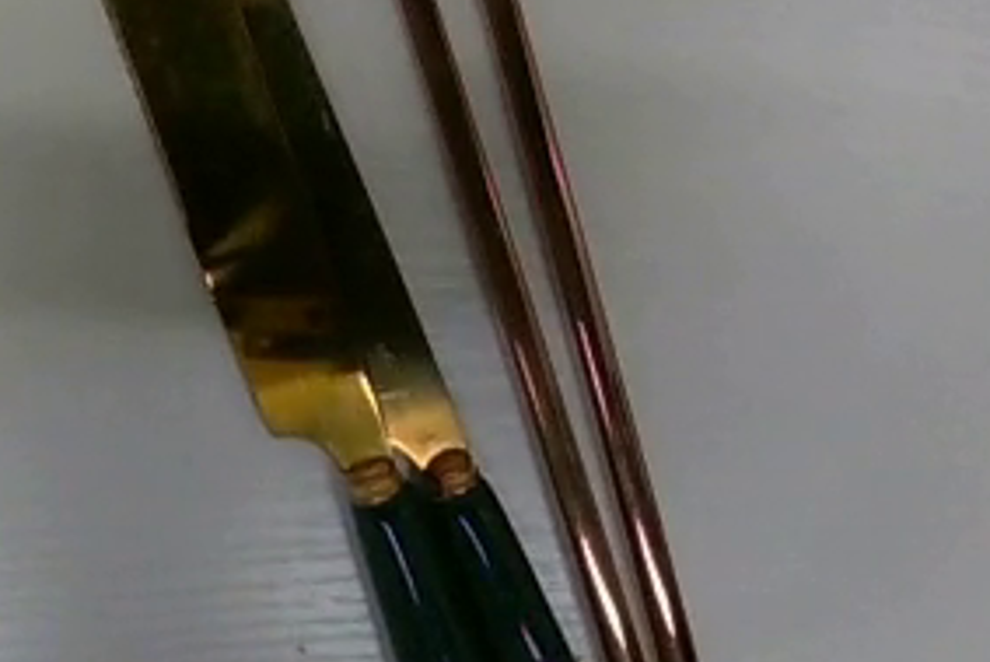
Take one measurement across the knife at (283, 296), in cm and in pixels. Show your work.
Real span ≈ 2.4 cm
Edges: (224, 322), (391, 250)
Span in the image = √((391 - 224)² + (322 - 250)²) = 182 px
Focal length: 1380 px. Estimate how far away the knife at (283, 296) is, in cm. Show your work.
Depth = focal length × real span / span in the image = 1380 × 2.4 / 182 = 18.2 cm
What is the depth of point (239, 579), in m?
0.200
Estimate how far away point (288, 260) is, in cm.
17.9
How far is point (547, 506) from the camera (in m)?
0.208
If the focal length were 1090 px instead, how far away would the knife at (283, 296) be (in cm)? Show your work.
Depth = focal length × real span / span in the image = 1090 × 2.4 / 182 = 14.4 cm
